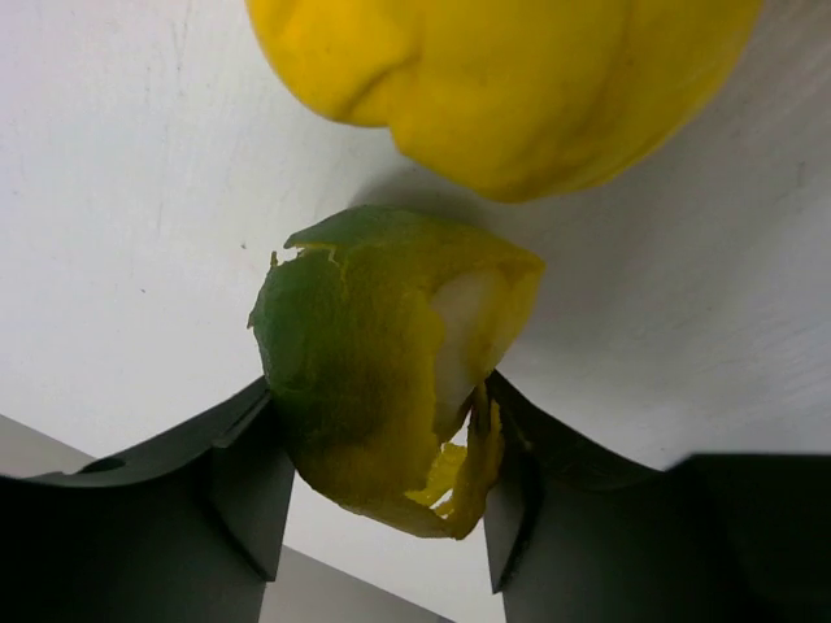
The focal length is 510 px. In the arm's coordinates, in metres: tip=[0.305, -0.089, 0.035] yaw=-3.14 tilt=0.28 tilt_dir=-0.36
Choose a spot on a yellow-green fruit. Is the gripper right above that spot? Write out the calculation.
Yellow-green fruit: at (396, 308)
Where the gripper would land: (410, 313)
Error right in the picture ≈ 0.011 m, after correcting for the viewing angle (in raw pixels, the point is left of the landing spot)
Error up in the picture ≈ 0.053 m
Picture right, in the arm's axes = (cos(yaw), sin(yaw)) = (cos(-3.14), sin(-3.14)) = (-1.000, -0.002)
Picture up, in the arm's axes = (-sin(yaw), cos(yaw)) = (0.002, -1.000)
Move = error right · picture right + error up · picture up = 0.011 · (-1.000, -0.002) + 0.053 · (0.002, -1.000) = (-0.011, -0.053) m
Target = tip + move = (0.305, -0.089) + (-0.011, -0.053) = (0.294, -0.142) m
Length of the move = √((-0.011)² + (-0.053)²) = 0.054 m
Lined up (within 0.02 m)? 0.054 ≥ 0.02, so no
